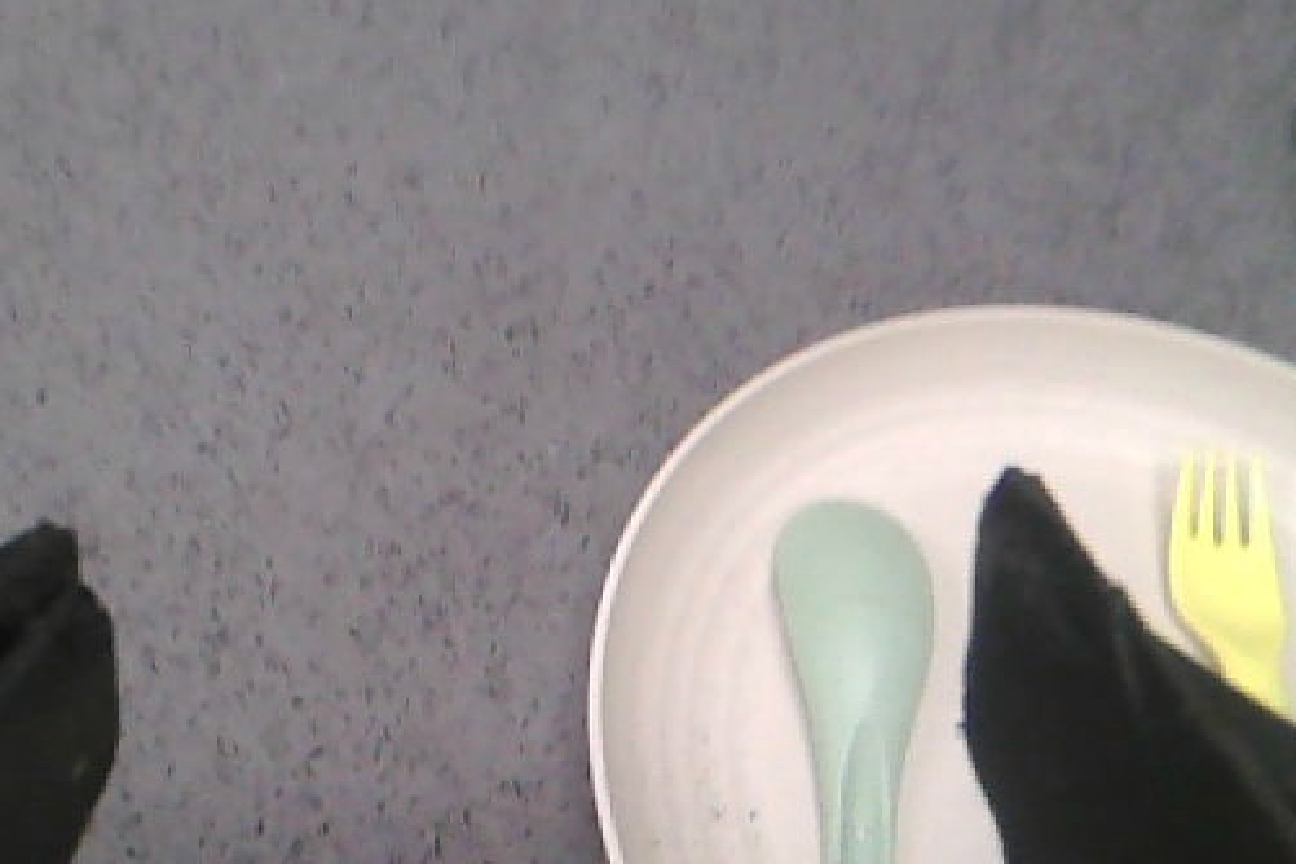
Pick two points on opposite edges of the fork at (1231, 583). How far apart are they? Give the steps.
Actual size ~ 2.6 cm
Opposite edges: (1171, 591), (1281, 577)
Apparent size = sqrt((1281 - 1171)**2 + (591 - 577)**2) = 111 px
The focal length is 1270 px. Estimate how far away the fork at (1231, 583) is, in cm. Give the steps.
Depth = focal length * actual size / apparent size = 1270 * 2.6 / 111 = 29.7 cm
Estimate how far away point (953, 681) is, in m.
0.293
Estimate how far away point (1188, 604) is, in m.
0.299
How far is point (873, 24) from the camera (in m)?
0.458
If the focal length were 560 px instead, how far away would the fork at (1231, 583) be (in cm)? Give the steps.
Depth = focal length * actual size / apparent size = 560 * 2.6 / 111 = 13.1 cm
